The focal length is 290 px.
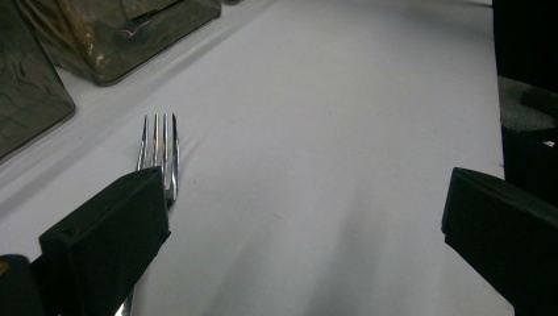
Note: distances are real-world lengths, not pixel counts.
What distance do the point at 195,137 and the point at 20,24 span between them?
9.9 cm

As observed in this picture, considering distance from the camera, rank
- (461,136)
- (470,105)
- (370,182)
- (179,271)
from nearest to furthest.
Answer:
(179,271) < (370,182) < (461,136) < (470,105)

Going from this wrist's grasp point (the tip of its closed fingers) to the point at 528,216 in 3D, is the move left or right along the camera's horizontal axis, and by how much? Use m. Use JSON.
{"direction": "right", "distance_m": 0.042}

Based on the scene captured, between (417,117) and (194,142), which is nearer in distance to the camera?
(194,142)

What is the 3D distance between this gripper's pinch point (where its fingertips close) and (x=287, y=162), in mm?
60

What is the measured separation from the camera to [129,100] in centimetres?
19.6

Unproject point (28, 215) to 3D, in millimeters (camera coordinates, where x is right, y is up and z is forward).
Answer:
(-122, -28, 137)

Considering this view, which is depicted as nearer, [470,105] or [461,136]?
[461,136]

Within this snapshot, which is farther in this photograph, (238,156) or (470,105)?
(470,105)

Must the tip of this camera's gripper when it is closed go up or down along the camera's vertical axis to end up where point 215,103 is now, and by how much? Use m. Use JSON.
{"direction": "up", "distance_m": 0.046}

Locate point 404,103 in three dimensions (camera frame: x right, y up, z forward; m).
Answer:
(0.097, 0.042, 0.221)

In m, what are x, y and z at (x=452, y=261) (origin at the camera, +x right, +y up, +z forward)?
(0.086, -0.052, 0.142)

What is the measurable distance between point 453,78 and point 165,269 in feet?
0.877

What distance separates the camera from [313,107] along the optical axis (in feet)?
0.683

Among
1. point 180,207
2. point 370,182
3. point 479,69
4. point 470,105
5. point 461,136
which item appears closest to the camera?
point 180,207

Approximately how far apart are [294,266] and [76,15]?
0.612 ft

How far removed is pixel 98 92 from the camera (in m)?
0.198

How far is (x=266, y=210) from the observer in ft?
0.495

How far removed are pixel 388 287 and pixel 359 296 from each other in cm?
1.5

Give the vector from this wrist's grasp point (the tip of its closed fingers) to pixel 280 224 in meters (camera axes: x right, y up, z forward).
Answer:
(-0.009, -0.026, 0.033)

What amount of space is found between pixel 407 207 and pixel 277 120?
0.098 meters

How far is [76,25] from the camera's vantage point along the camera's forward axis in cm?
17.0

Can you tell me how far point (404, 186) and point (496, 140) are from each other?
0.093 metres

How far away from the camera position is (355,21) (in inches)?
12.05

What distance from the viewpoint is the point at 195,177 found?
16.0cm

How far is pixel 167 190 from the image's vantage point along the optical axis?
150mm

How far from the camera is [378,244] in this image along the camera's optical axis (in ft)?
0.472
